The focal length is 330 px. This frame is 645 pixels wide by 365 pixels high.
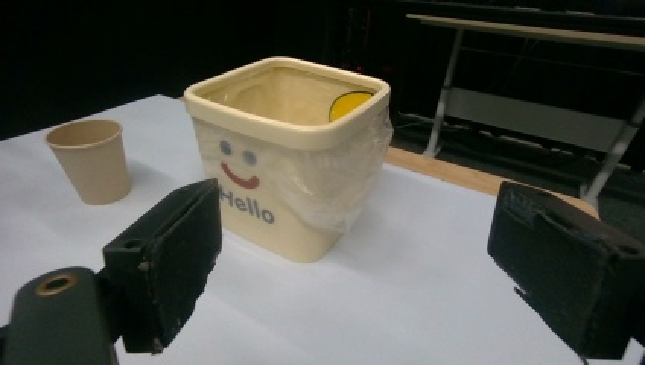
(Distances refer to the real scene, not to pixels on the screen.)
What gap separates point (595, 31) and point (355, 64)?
1212 millimetres

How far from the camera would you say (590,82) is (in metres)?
1.611

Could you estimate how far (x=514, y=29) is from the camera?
1.156 m

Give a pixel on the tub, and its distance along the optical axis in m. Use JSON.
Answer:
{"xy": [285, 155], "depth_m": 0.259}

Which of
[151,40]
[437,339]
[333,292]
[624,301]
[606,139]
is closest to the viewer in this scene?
[624,301]

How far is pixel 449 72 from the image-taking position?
63.50 inches

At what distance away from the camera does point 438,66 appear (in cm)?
185.1

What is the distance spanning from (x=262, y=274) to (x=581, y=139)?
179.6 centimetres

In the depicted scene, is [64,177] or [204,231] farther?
[64,177]

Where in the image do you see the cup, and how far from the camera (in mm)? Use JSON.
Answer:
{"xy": [90, 160], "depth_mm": 348}

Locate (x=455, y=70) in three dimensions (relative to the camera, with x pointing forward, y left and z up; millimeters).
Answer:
(1629, -661, 551)

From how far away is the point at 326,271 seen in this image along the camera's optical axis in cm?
31.9

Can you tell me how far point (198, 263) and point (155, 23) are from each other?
118.8 centimetres

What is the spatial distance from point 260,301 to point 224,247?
0.262ft

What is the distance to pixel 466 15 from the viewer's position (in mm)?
1236

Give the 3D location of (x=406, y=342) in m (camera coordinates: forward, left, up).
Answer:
(0.262, -0.067, -0.128)

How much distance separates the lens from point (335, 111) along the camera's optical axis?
39.0 cm

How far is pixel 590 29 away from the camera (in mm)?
1115

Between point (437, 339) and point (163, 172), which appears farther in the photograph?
point (163, 172)
